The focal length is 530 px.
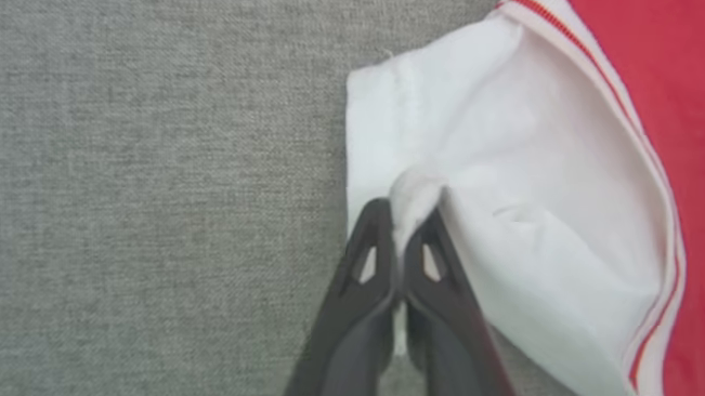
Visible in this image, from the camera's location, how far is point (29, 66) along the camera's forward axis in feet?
0.42

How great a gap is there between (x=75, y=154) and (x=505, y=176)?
11.0cm

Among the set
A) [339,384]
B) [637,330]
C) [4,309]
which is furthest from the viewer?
[637,330]

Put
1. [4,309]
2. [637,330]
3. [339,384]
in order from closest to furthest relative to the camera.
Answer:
1. [339,384]
2. [4,309]
3. [637,330]

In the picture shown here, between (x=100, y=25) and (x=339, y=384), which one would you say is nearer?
(x=339, y=384)

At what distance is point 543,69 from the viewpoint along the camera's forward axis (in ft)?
0.49

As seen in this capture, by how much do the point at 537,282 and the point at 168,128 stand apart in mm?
103

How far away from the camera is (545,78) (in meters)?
0.15

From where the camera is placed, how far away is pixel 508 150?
0.14 meters

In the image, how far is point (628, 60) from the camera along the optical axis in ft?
0.51

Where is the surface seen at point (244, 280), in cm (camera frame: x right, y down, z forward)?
(-2.7, 2.1, 13.6)

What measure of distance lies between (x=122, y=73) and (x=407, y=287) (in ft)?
0.31

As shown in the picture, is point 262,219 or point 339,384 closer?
point 339,384

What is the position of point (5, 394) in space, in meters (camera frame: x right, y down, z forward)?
(-0.081, 0.046, 0.127)

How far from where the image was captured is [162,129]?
0.439 feet

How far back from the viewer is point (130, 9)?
13.4cm

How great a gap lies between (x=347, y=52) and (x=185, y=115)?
0.04 meters

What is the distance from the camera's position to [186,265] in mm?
134

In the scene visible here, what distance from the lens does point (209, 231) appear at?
0.14 metres

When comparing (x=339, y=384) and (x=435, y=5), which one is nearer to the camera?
(x=339, y=384)

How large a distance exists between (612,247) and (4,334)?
0.16 m

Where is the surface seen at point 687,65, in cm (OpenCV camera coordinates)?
(10.6, -4.2, 16.0)

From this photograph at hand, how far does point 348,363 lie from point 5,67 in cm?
11.4
